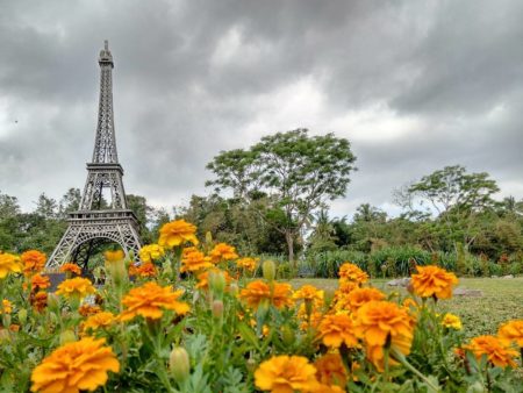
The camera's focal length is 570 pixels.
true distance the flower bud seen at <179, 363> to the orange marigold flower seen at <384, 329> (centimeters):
17
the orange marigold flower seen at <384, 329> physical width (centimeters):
5
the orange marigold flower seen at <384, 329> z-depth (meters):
0.46
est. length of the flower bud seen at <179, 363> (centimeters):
3
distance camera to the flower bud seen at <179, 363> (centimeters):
46
